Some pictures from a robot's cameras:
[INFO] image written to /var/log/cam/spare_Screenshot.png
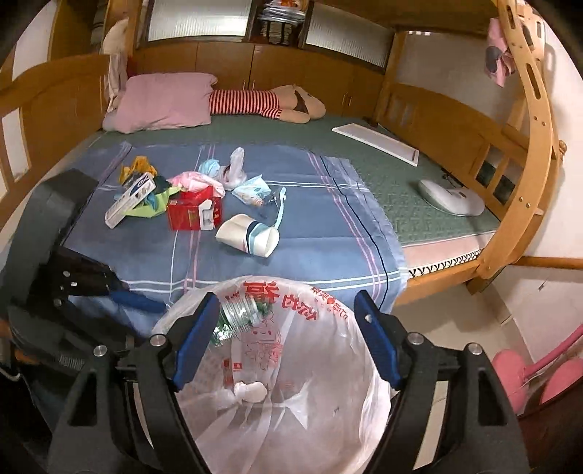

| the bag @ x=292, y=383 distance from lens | 0.360 m |
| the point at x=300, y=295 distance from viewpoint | 0.287 m |
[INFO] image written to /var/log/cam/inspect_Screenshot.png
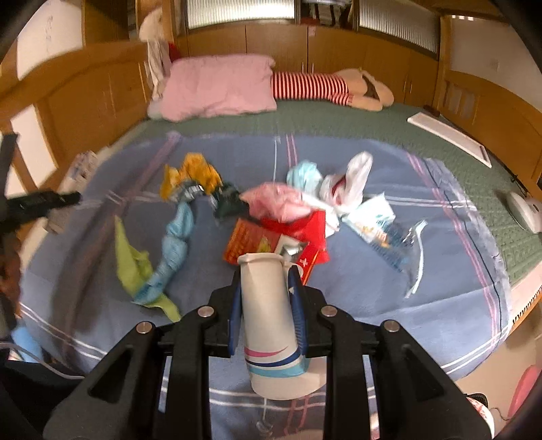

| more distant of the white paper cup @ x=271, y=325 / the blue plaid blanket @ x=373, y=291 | The blue plaid blanket |
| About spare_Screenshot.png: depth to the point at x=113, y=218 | 0.356 m |
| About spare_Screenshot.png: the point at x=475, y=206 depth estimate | 0.682 m |
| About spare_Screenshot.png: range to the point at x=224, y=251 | 0.377 m |
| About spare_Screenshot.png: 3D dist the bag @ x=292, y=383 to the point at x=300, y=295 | 0.214 m |
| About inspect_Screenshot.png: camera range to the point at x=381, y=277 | 0.238 m |
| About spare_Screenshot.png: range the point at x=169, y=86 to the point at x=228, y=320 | 1.167 m |
